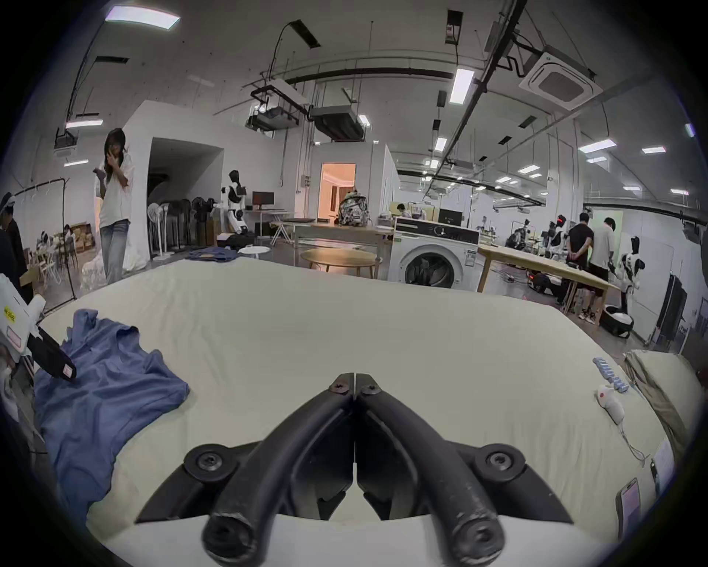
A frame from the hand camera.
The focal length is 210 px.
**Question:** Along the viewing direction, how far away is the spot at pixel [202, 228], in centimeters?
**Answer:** 374.2 cm, roughly.

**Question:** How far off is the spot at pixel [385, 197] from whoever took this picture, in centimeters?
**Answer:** 646.6 cm from the camera.

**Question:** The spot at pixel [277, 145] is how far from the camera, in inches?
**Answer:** Roughly 205.5 in from the viewpoint.

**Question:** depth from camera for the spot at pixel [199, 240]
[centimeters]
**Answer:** Estimated at 385.3 cm.

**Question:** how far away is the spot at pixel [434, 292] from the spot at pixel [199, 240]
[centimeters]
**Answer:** Around 498.8 cm.

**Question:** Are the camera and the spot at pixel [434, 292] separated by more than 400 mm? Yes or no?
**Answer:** yes

